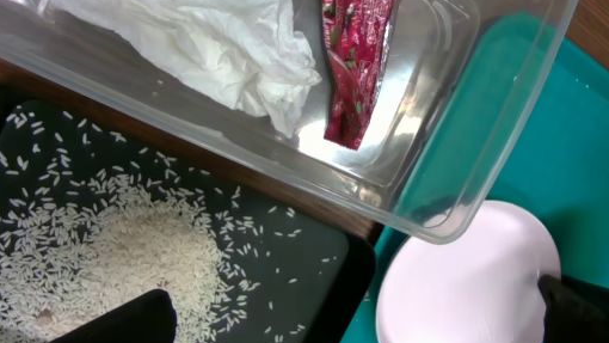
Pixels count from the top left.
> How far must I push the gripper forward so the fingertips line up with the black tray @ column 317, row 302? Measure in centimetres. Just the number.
17.2
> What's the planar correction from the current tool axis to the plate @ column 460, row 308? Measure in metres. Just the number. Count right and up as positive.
[+0.093, -0.203]
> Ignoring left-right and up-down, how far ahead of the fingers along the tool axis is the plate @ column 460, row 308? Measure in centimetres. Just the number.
20.2
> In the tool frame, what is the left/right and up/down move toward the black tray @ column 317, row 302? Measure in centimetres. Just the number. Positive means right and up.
[-3.7, -16.6]
